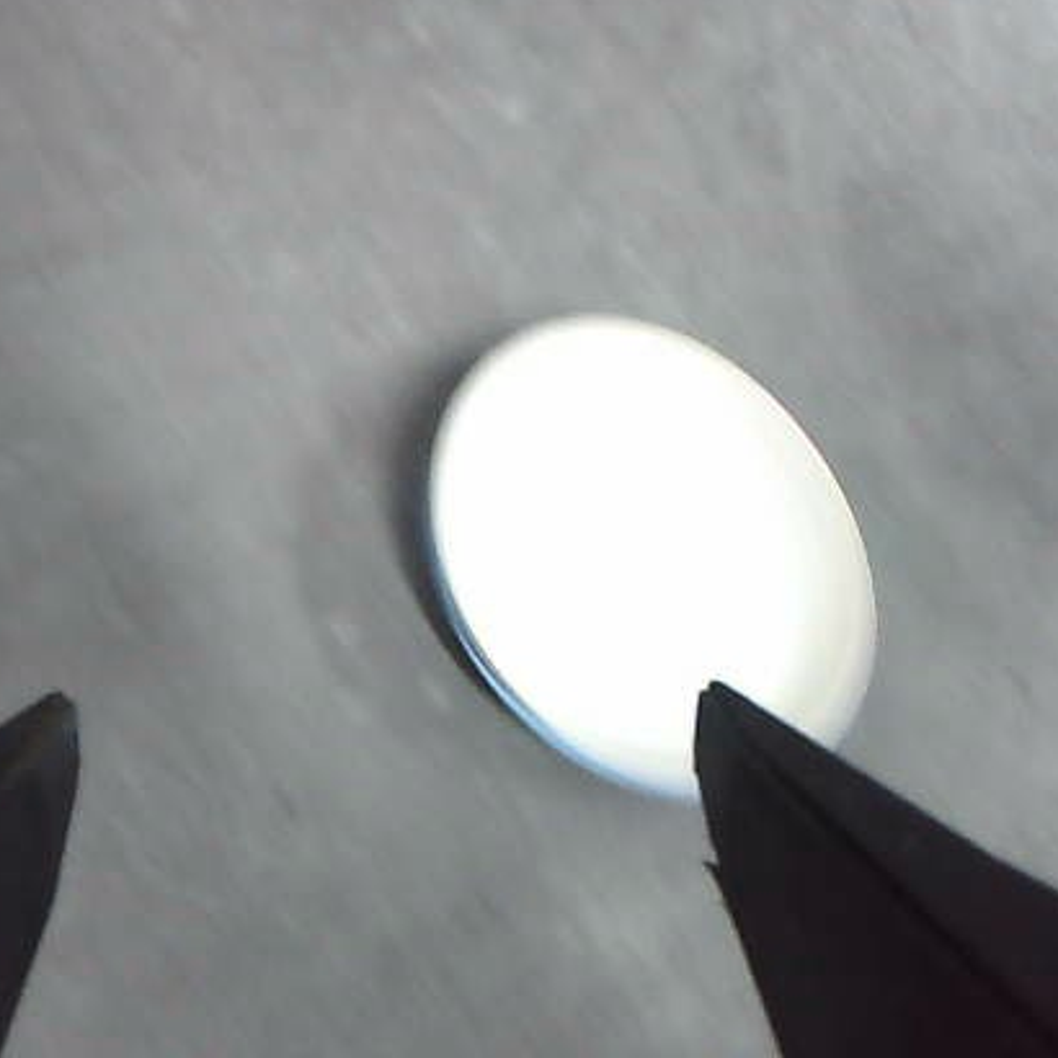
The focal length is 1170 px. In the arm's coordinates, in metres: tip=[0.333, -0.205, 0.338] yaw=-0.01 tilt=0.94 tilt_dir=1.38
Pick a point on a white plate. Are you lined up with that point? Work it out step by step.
White plate: pixel (643, 535)
Spot straight below the gripper: (160, 1035)
Offset right in the image: about 0.190 m
Offset up in the image: about 0.200 m
Image right, in the arm's axes = (cos(yaw), sin(yaw)) = (cos(-0.01), sin(-0.01)) = (1.000, -0.010)
Image up, in the arm's axes = (-sin(yaw), cos(yaw)) = (0.010, 1.000)
Move = offset right * image right + offset up * image up = 0.190 * (1.000, -0.010) + 0.200 * (0.010, 1.000) = (0.192, 0.198) m
Goal = tip + move = (0.333, -0.205) + (0.192, 0.198) = (0.525, -0.007) m
Length of the move = sqrt(0.192^2 + 0.198^2) = 0.276 m
Lined up (within 0.02 m)? 0.276 >= 0.02, so no
